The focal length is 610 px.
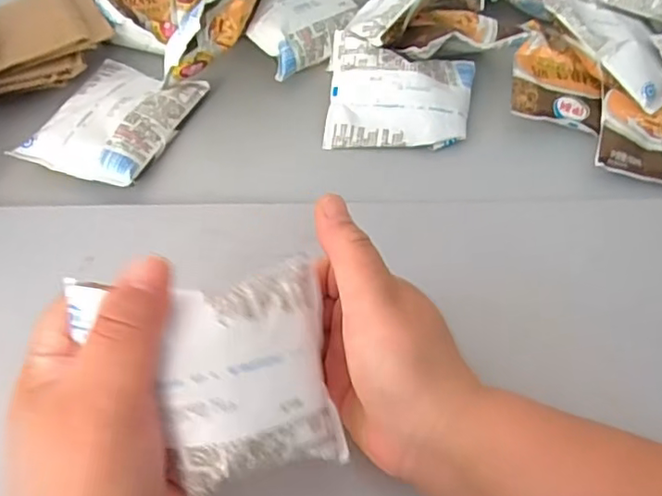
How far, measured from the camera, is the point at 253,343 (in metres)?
0.257

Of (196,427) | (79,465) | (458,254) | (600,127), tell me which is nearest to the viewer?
(79,465)

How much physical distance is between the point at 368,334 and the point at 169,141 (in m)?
0.279

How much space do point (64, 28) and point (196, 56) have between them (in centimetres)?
11.5

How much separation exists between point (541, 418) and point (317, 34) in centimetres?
38.0

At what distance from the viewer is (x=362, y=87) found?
0.480 meters

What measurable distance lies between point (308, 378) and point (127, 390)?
0.080m

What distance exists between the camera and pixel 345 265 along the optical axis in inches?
11.12

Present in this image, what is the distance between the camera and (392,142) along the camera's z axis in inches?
18.64

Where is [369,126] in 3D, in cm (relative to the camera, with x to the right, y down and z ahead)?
(3.1, -9.6, 47.9)

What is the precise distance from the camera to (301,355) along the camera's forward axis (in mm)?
271

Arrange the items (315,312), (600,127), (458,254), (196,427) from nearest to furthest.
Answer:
(196,427)
(315,312)
(458,254)
(600,127)

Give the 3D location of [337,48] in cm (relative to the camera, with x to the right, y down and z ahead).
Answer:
(0.6, -16.1, 48.9)

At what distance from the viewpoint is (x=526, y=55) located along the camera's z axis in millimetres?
505

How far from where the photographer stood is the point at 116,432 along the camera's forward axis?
0.729 ft

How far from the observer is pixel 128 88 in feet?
1.633

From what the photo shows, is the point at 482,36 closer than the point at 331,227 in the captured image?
No

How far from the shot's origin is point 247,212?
0.419 metres

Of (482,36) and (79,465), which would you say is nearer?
(79,465)

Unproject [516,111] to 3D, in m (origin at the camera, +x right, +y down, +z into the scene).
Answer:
(0.145, -0.107, 0.467)

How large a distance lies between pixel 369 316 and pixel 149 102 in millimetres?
300

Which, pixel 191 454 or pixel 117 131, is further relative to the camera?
pixel 117 131

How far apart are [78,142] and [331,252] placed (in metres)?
0.259
